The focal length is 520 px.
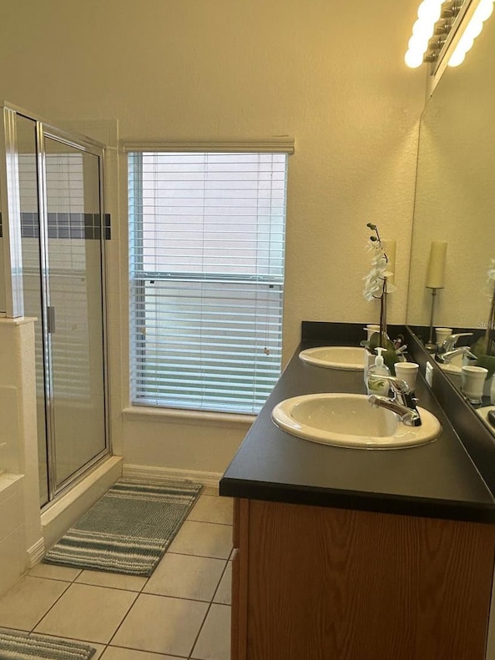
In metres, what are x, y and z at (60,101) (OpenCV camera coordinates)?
(-1.00, -1.23, 2.81)

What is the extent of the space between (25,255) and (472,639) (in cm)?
212

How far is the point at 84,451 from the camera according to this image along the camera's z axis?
2795 mm

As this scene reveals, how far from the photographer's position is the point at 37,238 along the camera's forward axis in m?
2.33

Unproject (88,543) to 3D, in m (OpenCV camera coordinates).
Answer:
(-0.70, 0.94, 2.33)

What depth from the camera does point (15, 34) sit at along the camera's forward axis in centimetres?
278

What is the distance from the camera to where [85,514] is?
2.58 meters

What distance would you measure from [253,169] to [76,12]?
48.6 inches

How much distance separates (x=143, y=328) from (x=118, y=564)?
126 cm

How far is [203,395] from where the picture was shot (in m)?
2.98

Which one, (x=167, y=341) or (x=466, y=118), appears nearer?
(x=466, y=118)

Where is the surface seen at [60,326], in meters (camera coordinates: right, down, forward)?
(-0.90, -0.02, 2.54)

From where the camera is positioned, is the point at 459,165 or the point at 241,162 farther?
the point at 241,162

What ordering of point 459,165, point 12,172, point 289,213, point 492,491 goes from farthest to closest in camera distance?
point 289,213
point 12,172
point 459,165
point 492,491

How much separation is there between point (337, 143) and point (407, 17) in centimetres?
64

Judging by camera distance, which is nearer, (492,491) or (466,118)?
(492,491)

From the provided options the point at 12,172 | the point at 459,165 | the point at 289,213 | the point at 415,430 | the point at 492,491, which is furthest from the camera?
the point at 289,213

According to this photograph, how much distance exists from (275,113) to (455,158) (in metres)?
1.23

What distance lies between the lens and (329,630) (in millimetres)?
1096

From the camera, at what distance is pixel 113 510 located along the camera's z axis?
264 centimetres

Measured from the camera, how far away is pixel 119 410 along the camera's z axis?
3.02m

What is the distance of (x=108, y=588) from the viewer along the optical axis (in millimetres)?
2058

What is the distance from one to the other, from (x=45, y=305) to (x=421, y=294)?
166 cm
